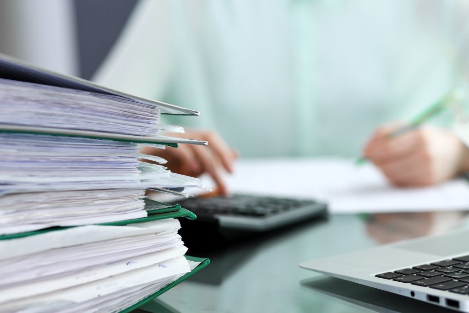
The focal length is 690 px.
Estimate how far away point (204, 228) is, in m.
0.489
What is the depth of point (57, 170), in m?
0.342
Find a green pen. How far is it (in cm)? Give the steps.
Pixel: (424, 116)
Endpoints: (355, 162), (461, 90)
Apparent size = sqrt((461 - 355)^2 + (162 - 90)^2) = 128 px
Real size: about 13.0 cm
Depth = focal length * real size / apparent size = 690 * 13.0 / 128 = 70.1 cm
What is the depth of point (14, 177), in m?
0.330
